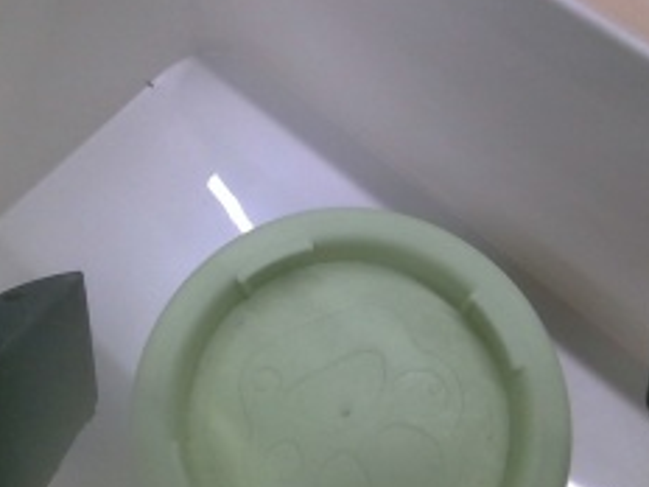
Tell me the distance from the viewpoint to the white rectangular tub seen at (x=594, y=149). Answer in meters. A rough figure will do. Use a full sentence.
The white rectangular tub seen at (x=594, y=149) appears at a camera distance of 0.13 meters.
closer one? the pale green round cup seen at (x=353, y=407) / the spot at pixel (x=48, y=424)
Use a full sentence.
Between the pale green round cup seen at (x=353, y=407) and the spot at pixel (x=48, y=424), the one closer to the camera is the spot at pixel (x=48, y=424).
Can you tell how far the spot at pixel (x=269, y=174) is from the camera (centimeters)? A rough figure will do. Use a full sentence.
Along the camera's viewing axis, the spot at pixel (x=269, y=174) is 21 centimeters out.
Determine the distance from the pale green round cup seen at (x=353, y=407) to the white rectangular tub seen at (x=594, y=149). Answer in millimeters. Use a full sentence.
The pale green round cup seen at (x=353, y=407) and the white rectangular tub seen at (x=594, y=149) sit about 77 millimeters from each other.
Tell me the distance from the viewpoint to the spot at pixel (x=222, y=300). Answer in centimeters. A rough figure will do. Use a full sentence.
Along the camera's viewing axis, the spot at pixel (x=222, y=300) is 12 centimeters out.
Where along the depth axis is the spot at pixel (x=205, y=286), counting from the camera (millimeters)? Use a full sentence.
From the viewpoint of this photo, the spot at pixel (x=205, y=286) is 119 millimeters away.
